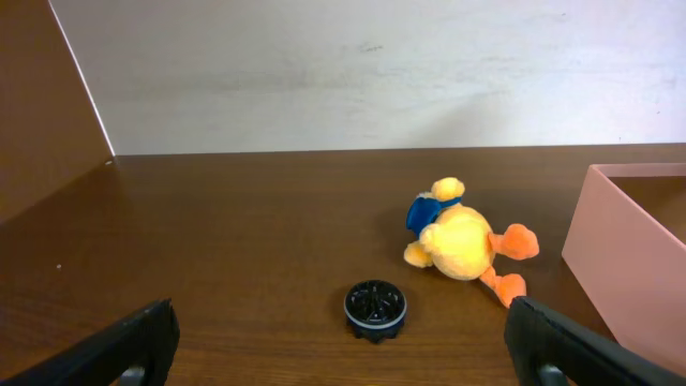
- the yellow plush duck offset from gripper (L/R): 100 mm right
